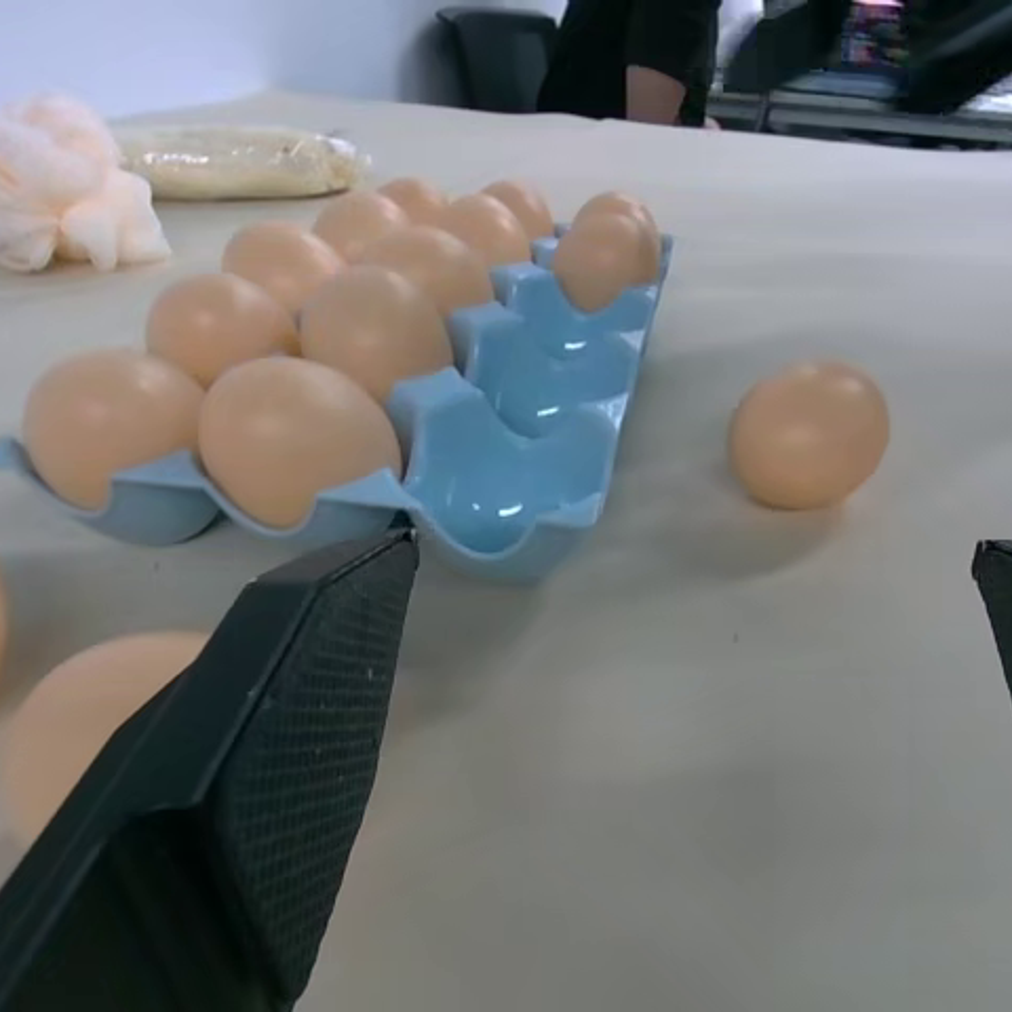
estimated width of the tan egg at [106, 412] ... 3.7 cm
the tan egg at [106, 412] depth from viewpoint ... 17.8 cm
